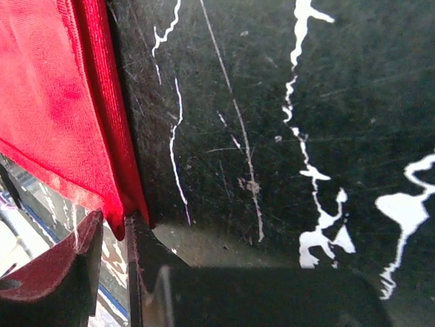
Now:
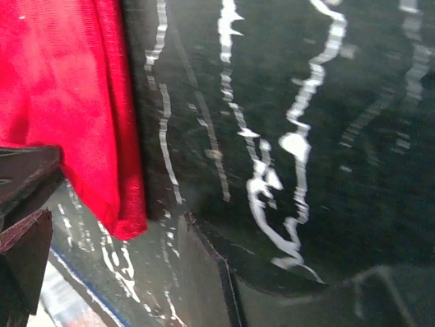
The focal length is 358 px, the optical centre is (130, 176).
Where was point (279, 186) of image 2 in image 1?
[350, 249]
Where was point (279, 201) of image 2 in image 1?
[346, 265]
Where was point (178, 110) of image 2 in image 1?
[197, 118]
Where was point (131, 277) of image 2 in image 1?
[123, 271]
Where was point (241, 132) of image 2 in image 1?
[304, 170]
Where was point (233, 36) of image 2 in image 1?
[315, 23]
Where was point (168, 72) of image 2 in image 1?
[186, 64]
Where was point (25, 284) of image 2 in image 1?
on the gripper
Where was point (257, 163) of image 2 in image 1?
[322, 214]
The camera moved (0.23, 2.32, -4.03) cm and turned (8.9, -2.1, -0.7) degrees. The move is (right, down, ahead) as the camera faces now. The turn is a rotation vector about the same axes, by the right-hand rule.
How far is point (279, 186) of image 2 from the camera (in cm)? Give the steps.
In image 1: (350, 249)
Lens distortion: small
Corrected for the turn = (350, 249) rotated by (-8.9, 2.1, 0.7) degrees = (378, 315)
Shift in y = 315 - 186 = 129 px
Pixels from centre = 315 - 176 = 139 px
Depth = (focal length × move down - pixels from centre × move ahead) / shift = (358 × 2.32 - 139 × (-4.03)) / 129 = (830.56 - (-560.17)) / 129 = 1390.73 / 129 = 10.8 cm
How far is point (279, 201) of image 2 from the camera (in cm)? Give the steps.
In image 1: (346, 265)
Lens distortion: small
Corrected for the turn = (346, 265) rotated by (-8.9, 2.1, 0.7) degrees = (375, 333)
Shift in y = 333 - 201 = 132 px
Pixels from centre = 333 - 176 = 157 px
Depth = (focal length × move down - pixels from centre × move ahead) / shift = (358 × 2.32 - 157 × (-4.03)) / 132 = (830.56 - (-632.71)) / 132 = 1463.27 / 132 = 11.1 cm
